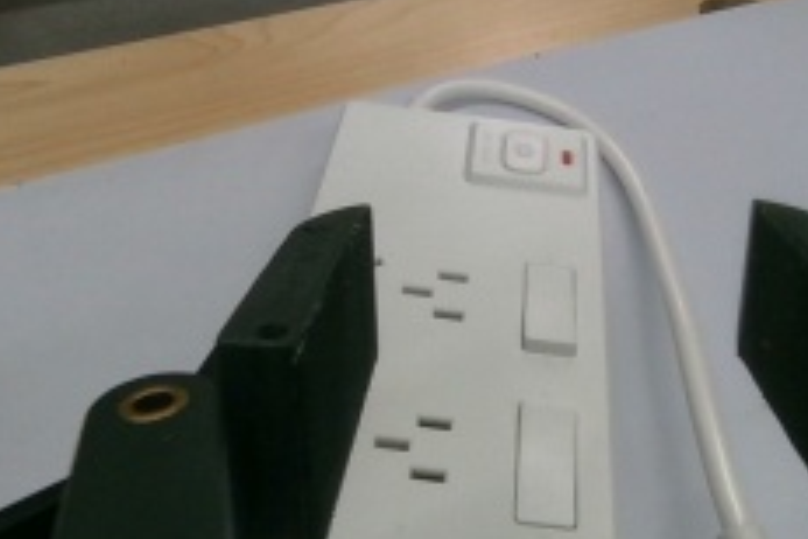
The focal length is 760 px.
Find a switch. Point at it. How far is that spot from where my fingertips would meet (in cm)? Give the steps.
Where the fingertips would meet: pixel (544, 267), depth ≈ 11.4 cm
Switch: pixel (547, 421), depth ≈ 18.0 cm
Ahead = object depth − fingertip depth = 18.0 − 11.4 = 6.6 cm
Right of the fingertips ≈ 0.6 cm
Down from the fingertips ≈ 4.1 cm
Distance = √(ahead² + right² + down²) = √(6.6² + 0.6² + 4.1²) = 7.8 cm
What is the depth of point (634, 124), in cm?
30.2
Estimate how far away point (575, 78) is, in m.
0.318
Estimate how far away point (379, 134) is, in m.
0.244
